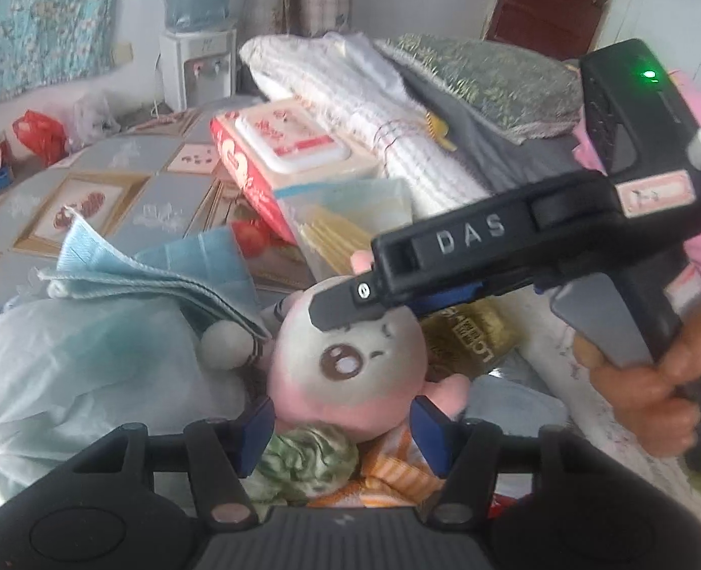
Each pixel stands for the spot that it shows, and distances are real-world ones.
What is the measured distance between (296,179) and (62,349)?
20.9 centimetres

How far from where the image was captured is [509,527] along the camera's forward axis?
52 mm

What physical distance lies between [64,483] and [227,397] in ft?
0.384

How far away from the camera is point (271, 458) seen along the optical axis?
0.503 feet

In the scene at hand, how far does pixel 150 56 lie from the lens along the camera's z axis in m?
1.293

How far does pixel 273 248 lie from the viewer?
0.958 feet

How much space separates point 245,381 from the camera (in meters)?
0.187

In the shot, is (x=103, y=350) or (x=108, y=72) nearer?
(x=103, y=350)

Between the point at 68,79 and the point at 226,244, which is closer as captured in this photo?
the point at 226,244

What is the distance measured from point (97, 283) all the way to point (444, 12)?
2592 millimetres

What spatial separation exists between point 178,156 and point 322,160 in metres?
0.186

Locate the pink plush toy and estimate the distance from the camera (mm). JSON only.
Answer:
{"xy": [347, 370], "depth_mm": 171}

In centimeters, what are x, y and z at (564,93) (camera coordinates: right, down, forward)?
(39.5, -36.5, 55.4)

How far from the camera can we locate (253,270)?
0.903 feet

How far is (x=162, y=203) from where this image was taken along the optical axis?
0.315m

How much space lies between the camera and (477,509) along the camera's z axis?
0.058 metres

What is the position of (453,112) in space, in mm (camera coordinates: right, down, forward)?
(117, -198, 388)

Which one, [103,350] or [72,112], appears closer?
[103,350]
